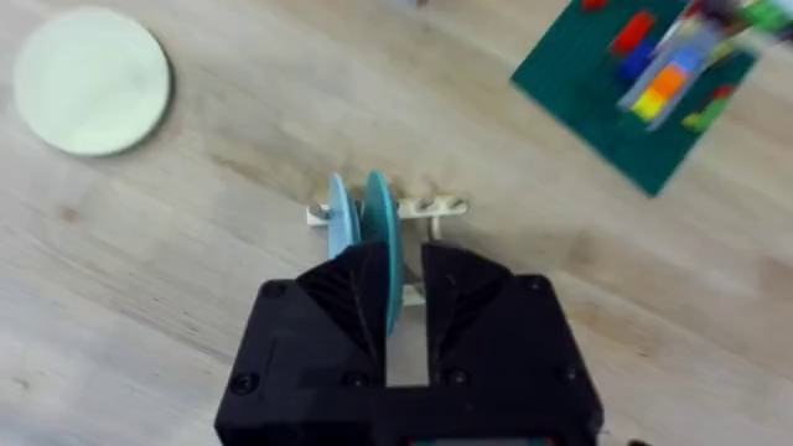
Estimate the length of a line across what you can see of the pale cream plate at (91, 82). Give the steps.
True size: about 12.2 cm
Opposite edges: (13, 82), (175, 82)
Size in pixels = 175 - 13 = 162 px
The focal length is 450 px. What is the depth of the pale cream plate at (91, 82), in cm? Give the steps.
Distance = focal length * true size / size in pixels = 450 * 12.2 / 162 = 33.9 cm
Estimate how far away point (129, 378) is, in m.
0.35
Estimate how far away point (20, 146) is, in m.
0.35
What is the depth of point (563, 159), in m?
0.39
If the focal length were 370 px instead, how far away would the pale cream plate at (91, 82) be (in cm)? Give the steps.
Distance = focal length * true size / size in pixels = 370 * 12.2 / 162 = 27.9 cm
